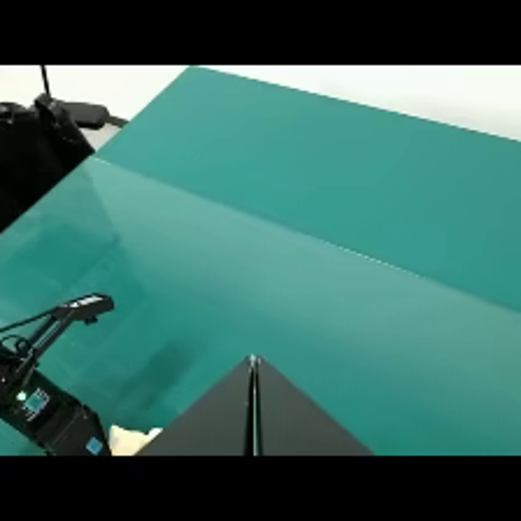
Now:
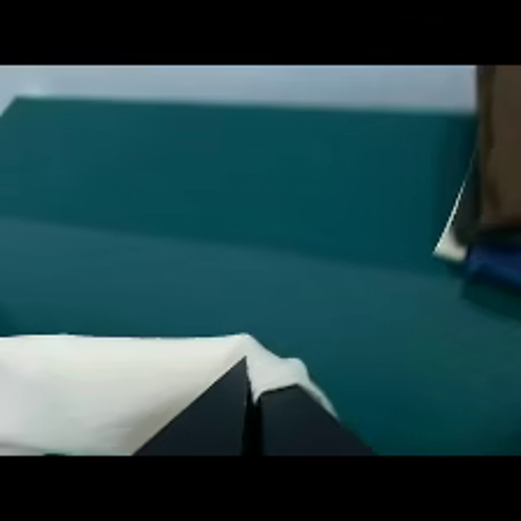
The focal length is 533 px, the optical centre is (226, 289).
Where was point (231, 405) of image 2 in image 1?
on the gripper
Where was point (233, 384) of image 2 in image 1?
on the gripper
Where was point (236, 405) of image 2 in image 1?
on the gripper
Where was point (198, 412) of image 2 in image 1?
on the gripper
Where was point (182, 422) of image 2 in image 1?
on the gripper
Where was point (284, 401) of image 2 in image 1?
on the gripper
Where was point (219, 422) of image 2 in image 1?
on the gripper
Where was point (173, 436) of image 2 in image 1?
on the gripper
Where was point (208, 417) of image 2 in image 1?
on the gripper
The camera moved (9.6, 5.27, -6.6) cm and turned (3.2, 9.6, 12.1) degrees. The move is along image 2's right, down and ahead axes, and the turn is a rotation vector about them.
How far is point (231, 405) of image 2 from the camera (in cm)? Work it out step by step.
Same point in image 1: it moves with the camera, so can't triangulate
Estimated depth ~ 12.9 cm
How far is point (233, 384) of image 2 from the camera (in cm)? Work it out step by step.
Same point in image 1: it moves with the camera, so can't triangulate
Estimated depth ~ 14.2 cm
